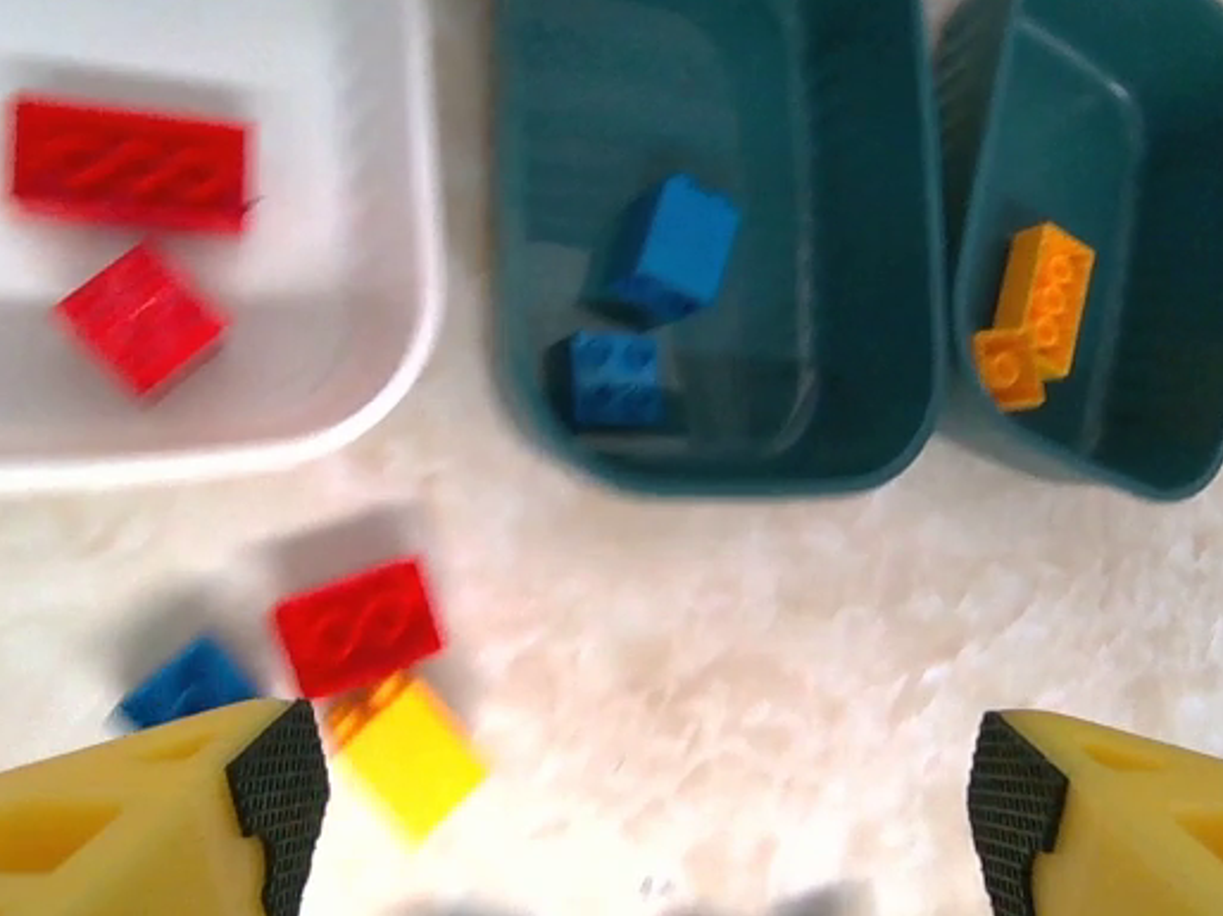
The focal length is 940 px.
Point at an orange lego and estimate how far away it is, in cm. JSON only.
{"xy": [1045, 284], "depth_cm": 42.7}
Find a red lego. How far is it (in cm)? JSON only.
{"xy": [89, 162], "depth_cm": 26.6}
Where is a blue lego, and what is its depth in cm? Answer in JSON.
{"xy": [669, 258], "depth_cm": 33.1}
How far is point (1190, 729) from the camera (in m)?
0.470
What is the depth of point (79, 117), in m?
0.265
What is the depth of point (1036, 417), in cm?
44.1
